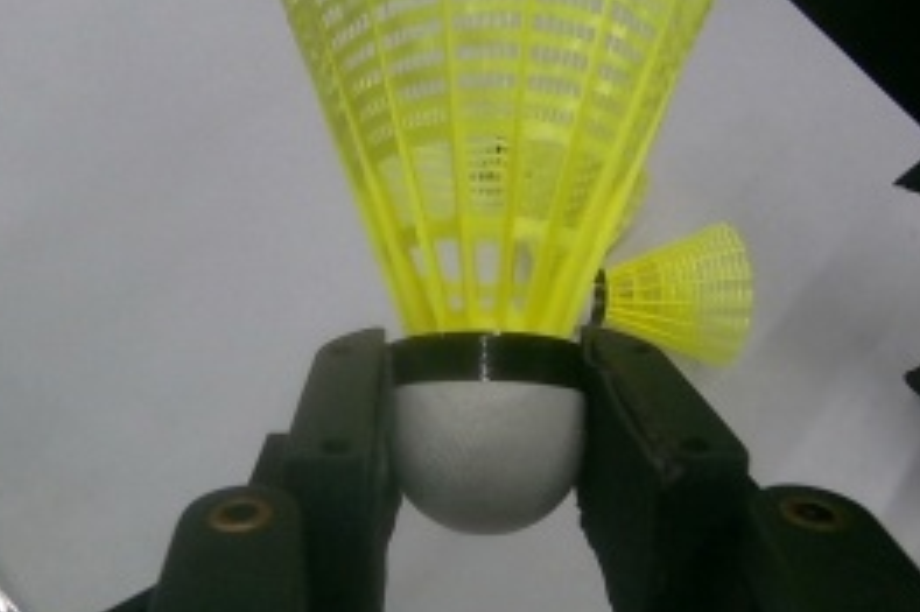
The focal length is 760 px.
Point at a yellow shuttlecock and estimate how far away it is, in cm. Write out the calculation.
Position in the image: (673, 295)
Opposite edges: (624, 262), (750, 304)
Apparent size = √((750 - 624)² + (304 - 262)²) = 133 px
Real size ≈ 5.6 cm
Depth = focal length × real size / apparent size = 760 × 5.6 / 133 = 32.0 cm
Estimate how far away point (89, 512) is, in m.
0.263
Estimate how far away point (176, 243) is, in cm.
31.1
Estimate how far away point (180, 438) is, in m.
0.282
